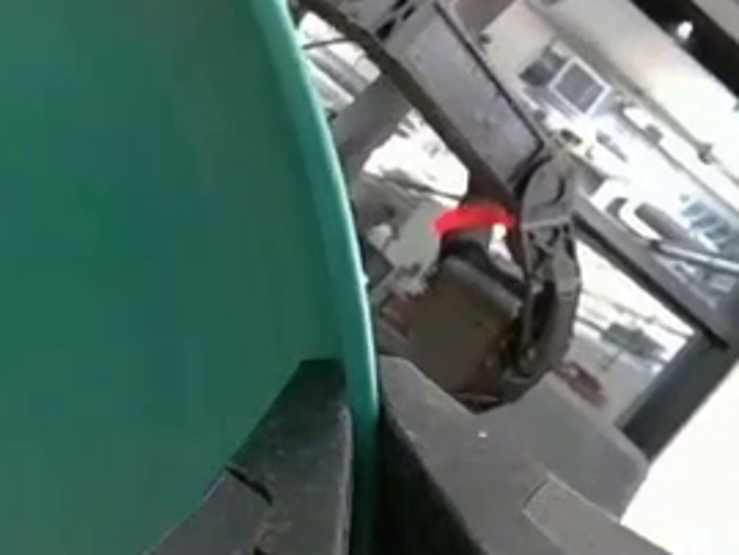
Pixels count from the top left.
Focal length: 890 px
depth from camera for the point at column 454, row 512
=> 2.7in from the camera.
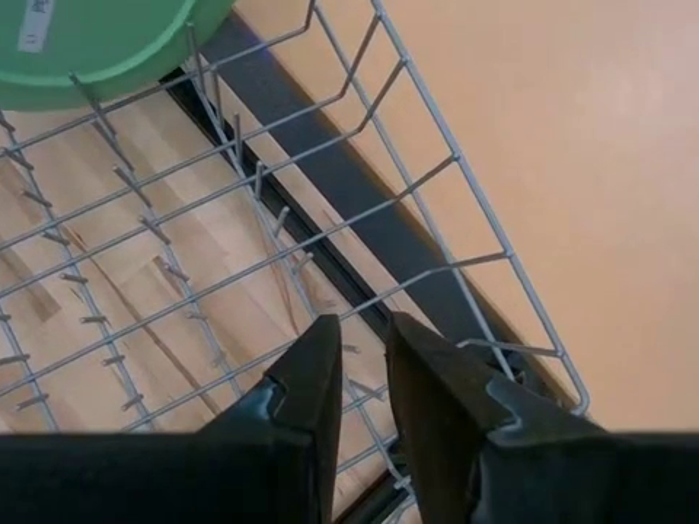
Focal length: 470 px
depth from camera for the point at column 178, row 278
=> 14.0in from the camera.
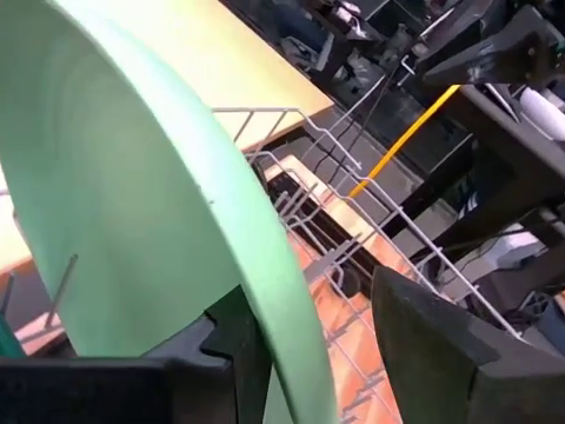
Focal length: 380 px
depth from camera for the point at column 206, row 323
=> 2.7in from the camera.
